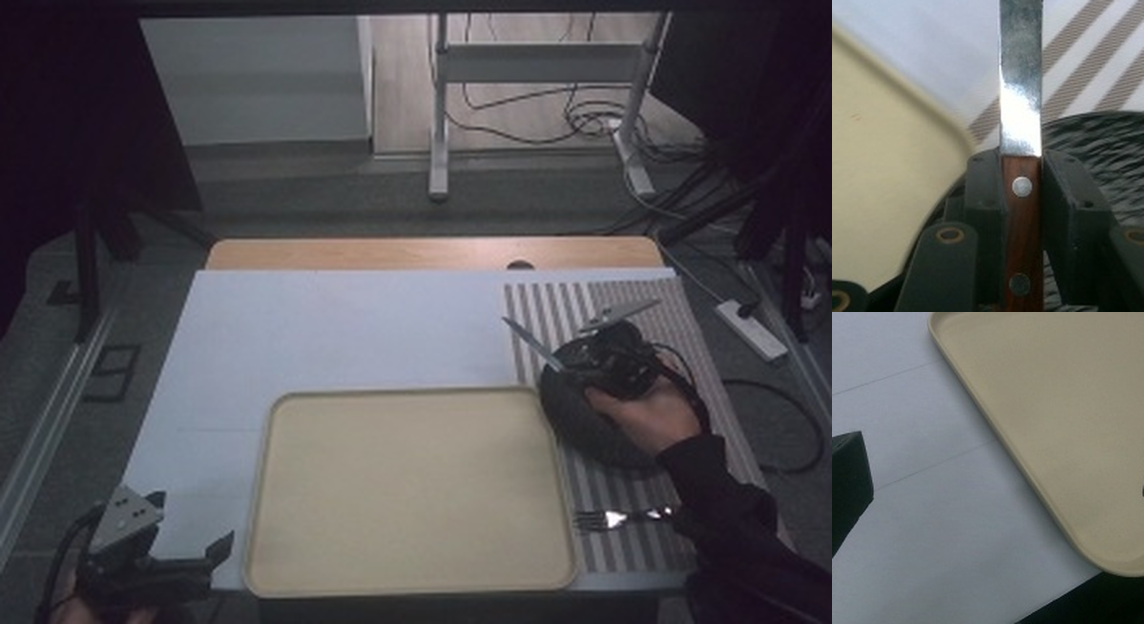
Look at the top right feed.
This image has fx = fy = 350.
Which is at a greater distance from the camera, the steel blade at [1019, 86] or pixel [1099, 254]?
the steel blade at [1019, 86]
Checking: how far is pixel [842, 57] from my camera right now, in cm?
20.3 cm
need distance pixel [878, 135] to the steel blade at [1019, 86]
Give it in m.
0.110 m
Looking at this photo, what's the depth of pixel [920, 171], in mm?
180 mm
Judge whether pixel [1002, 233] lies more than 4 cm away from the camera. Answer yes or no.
yes
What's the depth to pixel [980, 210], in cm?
7.5 cm
